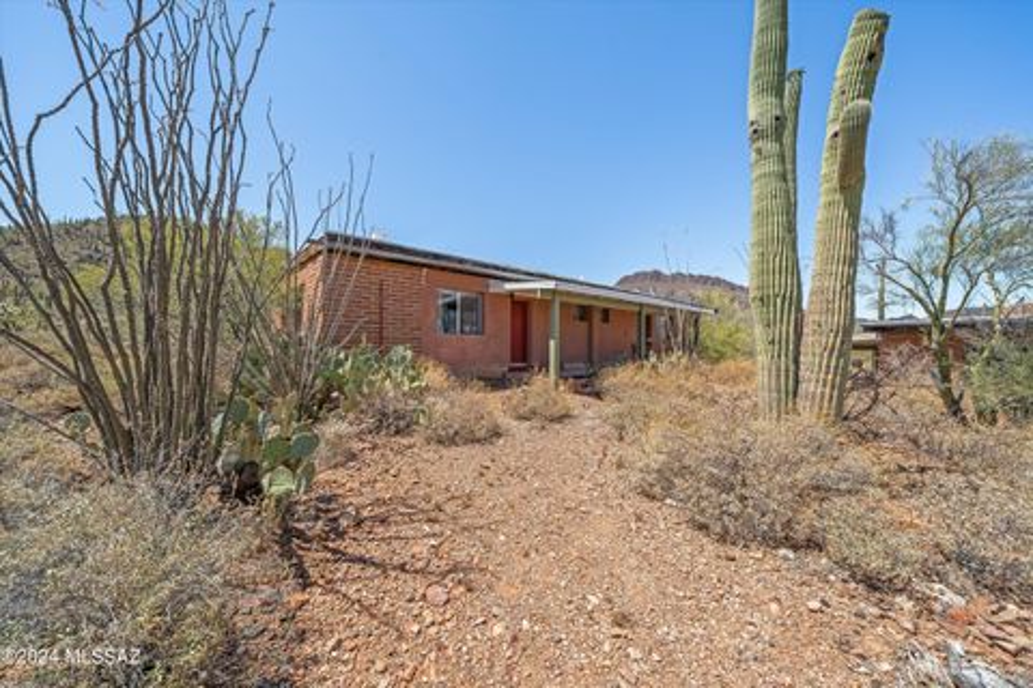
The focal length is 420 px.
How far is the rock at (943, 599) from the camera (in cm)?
240.4
